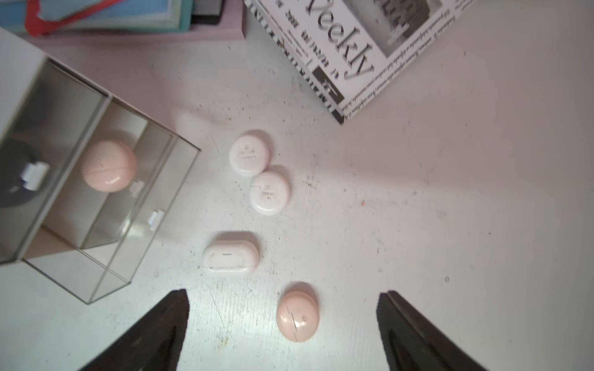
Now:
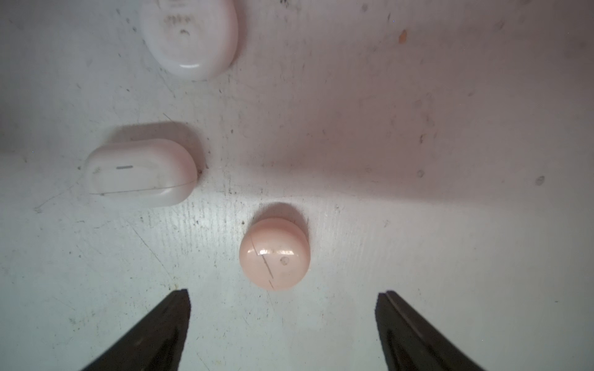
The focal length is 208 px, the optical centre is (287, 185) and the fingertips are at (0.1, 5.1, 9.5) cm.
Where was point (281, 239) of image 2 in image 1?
[303, 304]
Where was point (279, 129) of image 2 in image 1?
[304, 239]
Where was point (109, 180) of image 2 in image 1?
[217, 260]
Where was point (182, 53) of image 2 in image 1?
[266, 205]
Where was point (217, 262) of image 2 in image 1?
[258, 321]
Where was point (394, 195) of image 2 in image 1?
[367, 282]
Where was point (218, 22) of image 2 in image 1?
[283, 195]
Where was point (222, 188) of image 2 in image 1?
[269, 270]
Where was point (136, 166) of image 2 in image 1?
[233, 254]
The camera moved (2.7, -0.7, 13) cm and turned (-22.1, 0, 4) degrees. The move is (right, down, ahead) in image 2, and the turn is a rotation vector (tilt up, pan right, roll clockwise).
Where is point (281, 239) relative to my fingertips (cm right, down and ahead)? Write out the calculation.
In image 1: (303, 304)
Lens distortion: small, but non-square pixels can throw off triangulation
Depth: about 13.7 cm
Right of the camera: about -0.4 cm
Down from the camera: about 3.3 cm
From the fingertips = (right, down, depth) - fingertips = (-0.4, 3.3, 13.7) - (0.1, 5.1, 9.5) = (-0.5, -1.8, 4.2) cm
Between the fingers? no
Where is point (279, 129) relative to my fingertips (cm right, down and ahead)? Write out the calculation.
In image 1: (304, 239)
Lens distortion: small, but non-square pixels can throw off triangulation
Depth: about 13.5 cm
Right of the camera: about -0.5 cm
Down from the camera: about -3.3 cm
From the fingertips = (right, down, depth) - fingertips = (-0.5, -3.3, 13.5) - (0.1, 5.1, 9.5) = (-0.6, -8.4, 4.0) cm
Between the fingers? no
